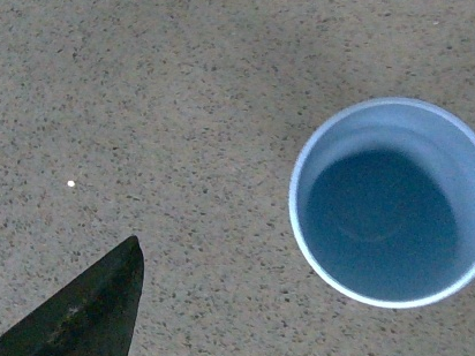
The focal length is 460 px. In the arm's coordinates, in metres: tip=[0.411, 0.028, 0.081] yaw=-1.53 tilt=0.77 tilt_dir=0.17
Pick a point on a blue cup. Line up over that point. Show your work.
Blue cup: pixel (396, 189)
Where the gripper would land: (327, 260)
Error right in the image ≈ 0.039 m
Error up in the image ≈ 0.042 m
Image right, in the arm's axes = (cos(yaw), sin(yaw)) = (cos(-1.53), sin(-1.53)) = (0.041, -0.999)
Image up, in the arm's axes = (-sin(yaw), cos(yaw)) = (0.999, 0.041)
Move = error right · image right + error up · image up = 0.039 · (0.041, -0.999) + 0.042 · (0.999, 0.041) = (0.044, -0.037) m
Target = tip + move = (0.411, 0.028) + (0.044, -0.037) = (0.455, -0.009) m
Length of the move = √(0.044² + (-0.037)²) = 0.057 m
Lined up already (within 0.02 m)? 0.057 ≥ 0.02, so no
